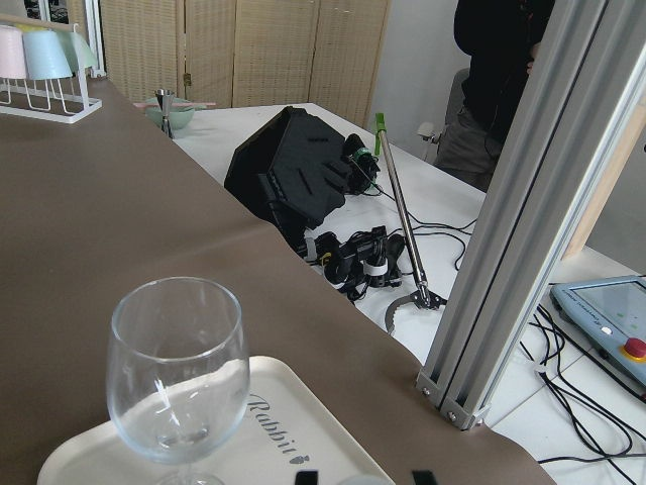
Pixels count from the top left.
**Could you estimate how far pixel (276, 384) is from the camera?**
0.453 metres

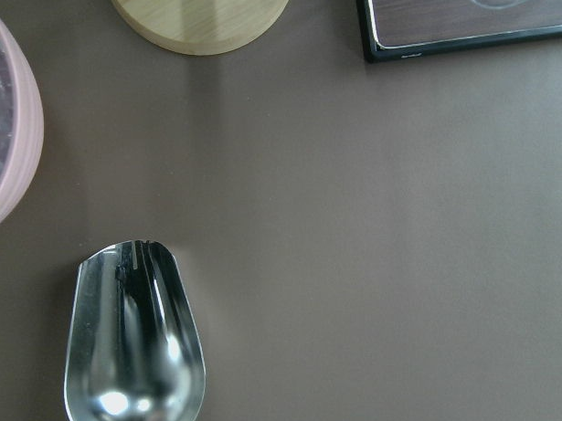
**Could you estimate how far pixel (79, 294) is from the camera?**
0.300 metres

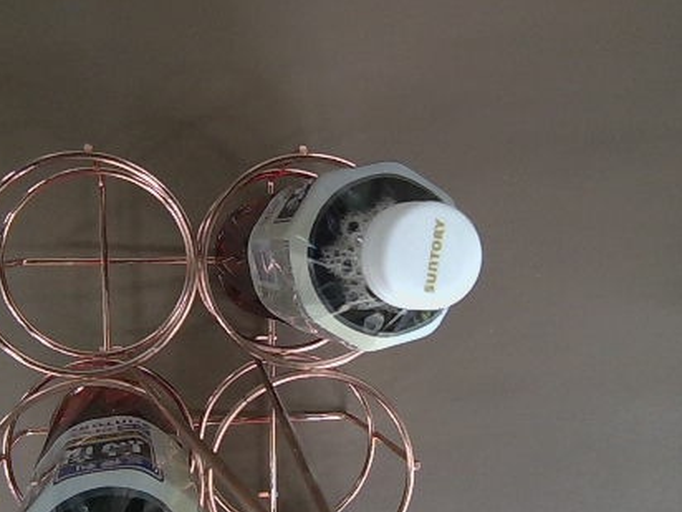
**Could you estimate how far pixel (346, 100) is from the camera?**
0.425 metres

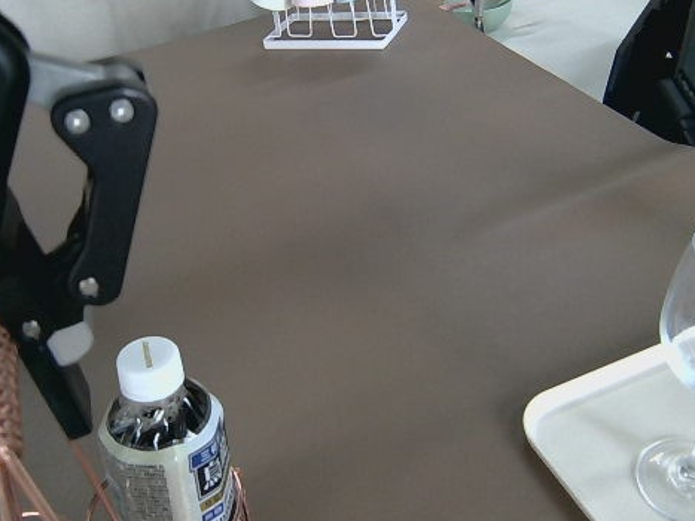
**Could you estimate how far pixel (673, 101) is from the camera?**
0.823 metres

